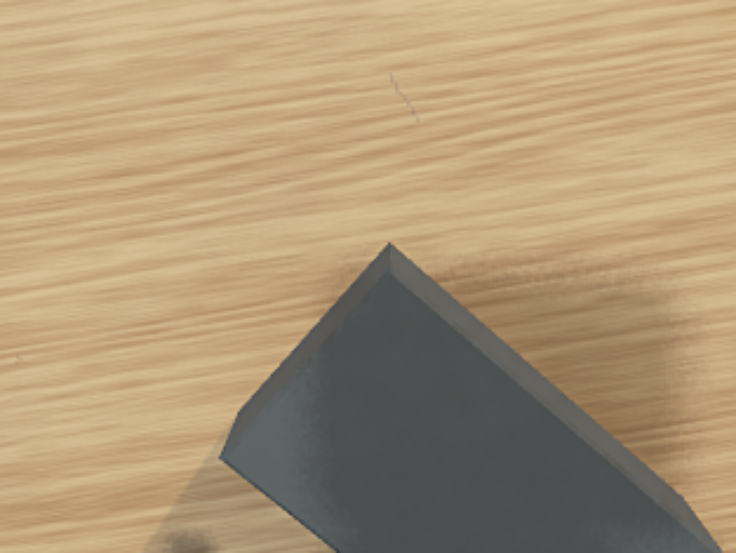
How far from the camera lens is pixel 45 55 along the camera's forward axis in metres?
0.158

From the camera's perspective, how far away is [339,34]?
15.7cm

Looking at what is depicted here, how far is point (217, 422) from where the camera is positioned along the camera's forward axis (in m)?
0.170

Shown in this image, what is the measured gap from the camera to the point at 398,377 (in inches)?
5.68

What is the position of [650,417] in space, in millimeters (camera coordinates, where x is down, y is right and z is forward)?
(25, 50, 169)

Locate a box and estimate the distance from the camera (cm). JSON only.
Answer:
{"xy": [469, 488], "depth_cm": 14.8}

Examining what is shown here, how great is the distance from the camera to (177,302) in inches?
6.54

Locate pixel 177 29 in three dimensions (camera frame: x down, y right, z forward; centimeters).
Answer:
(-4.0, -3.1, 15.7)

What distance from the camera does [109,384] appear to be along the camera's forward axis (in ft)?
0.555

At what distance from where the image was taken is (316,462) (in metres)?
0.147

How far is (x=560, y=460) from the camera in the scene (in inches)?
5.77
